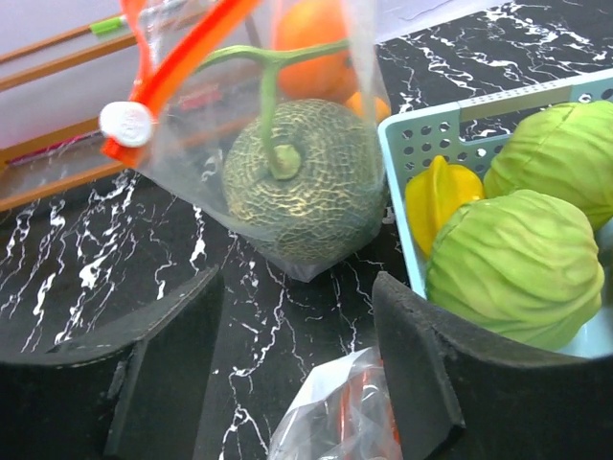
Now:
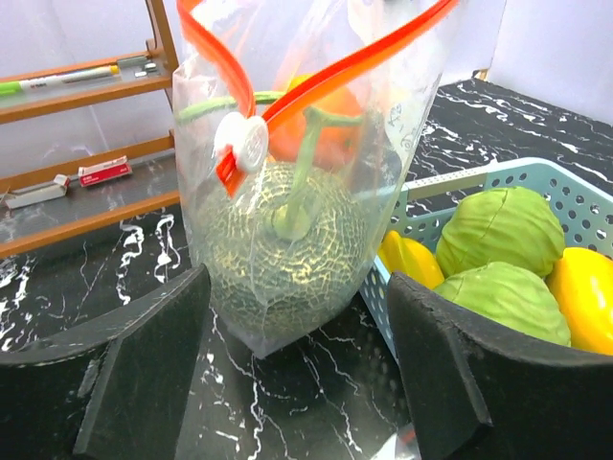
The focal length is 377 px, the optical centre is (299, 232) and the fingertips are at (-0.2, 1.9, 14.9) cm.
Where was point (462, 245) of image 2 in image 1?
[505, 173]
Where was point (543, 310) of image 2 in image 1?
[552, 246]
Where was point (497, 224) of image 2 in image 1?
[547, 147]
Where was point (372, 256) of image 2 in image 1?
[380, 180]
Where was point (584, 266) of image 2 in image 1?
out of view
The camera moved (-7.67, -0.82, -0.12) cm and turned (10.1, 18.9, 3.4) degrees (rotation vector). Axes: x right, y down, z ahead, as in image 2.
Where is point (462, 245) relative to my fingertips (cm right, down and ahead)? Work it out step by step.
In image 1: (505, 173)
Lens distortion: small
Corrected for the turn = (505, 173) rotated by (-10.1, -18.9, -3.4) degrees = (361, 236)
Parallax in x = 361 - 462 = -101 px
Pixels from centre = 361 - 299 = 62 px
Depth = (focal length * move right - pixels from centre * move ahead) / parallax = (377 * (-7.67) - 62 * (-0.12)) / (-101) = (-2891.59 - (-7.44)) / (-101) = -2884.15 / (-101) = 28.6 cm
Right of the camera = (x - centre x) * depth / focal length = (462 - 299) * 28.6 / 377 = 12.4 cm
Down from the camera = (y - centre y) * depth / focal length = (245 - 232) * 28.6 / 377 = 1.0 cm
From the fingertips = (right, down, depth) - fingertips = (12.4, 1.0, 28.6) - (-0.2, 1.9, 14.9) = (12.6, -0.9, 13.7) cm
Between the fingers? no
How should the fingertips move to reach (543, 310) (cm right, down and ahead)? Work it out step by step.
In image 1: (552, 246)
Lens distortion: small
Corrected for the turn = (552, 246) rotated by (-10.1, -18.9, -3.4) degrees = (404, 297)
Parallax in x = 404 - 543 = -139 px
Pixels from centre = 404 - 299 = 105 px
Depth = (focal length * move right - pixels from centre * move ahead) / parallax = (377 * (-7.67) - 105 * (-0.12)) / (-139) = (-2891.59 - (-12.6)) / (-139) = -2878.99 / (-139) = 20.7 cm
Right of the camera ~ 13.6 cm
Down from the camera ~ 4.4 cm
From the fingertips = (right, down, depth) - fingertips = (13.6, 4.4, 20.7) - (-0.2, 1.9, 14.9) = (13.8, 2.5, 5.8) cm
Between the fingers? no
